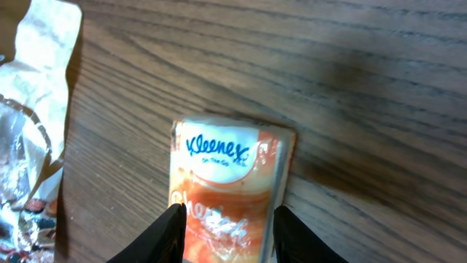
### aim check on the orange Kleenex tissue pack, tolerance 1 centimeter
nope

